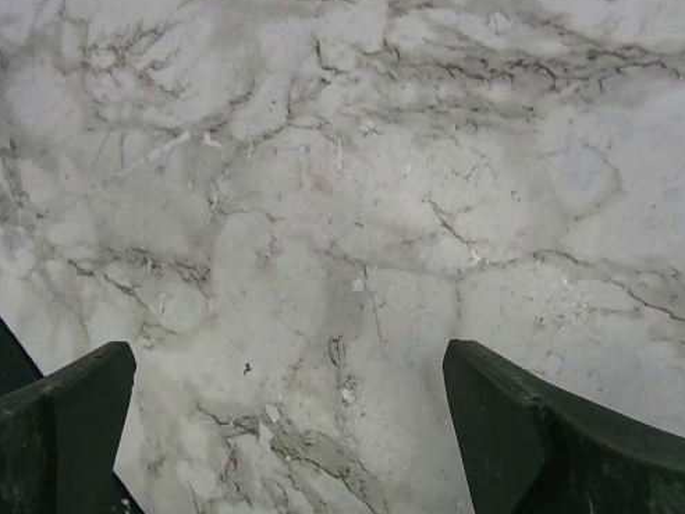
Operator: Given the spot at column 662, row 190 and the spot at column 268, row 318, return the one closer to the camera.
Robot: The spot at column 662, row 190.
Operator: Given the spot at column 117, row 96 and the spot at column 616, row 509, return the one closer to the camera.
Robot: The spot at column 616, row 509.
Operator: Given the spot at column 490, row 432 and the spot at column 422, row 308, return the one closer to the camera.
Robot: The spot at column 490, row 432.
Operator: Camera distance of the spot at column 120, row 258?
Robot: Its depth is about 31.6 centimetres.
Operator: What is the distance between the spot at column 120, row 258 and the spot at column 490, row 432, measured point to point?
Robot: Straight line: 26.0 centimetres.
Operator: How far from the spot at column 616, row 509 is the spot at column 662, row 190?
Robot: Approximately 14.7 centimetres.
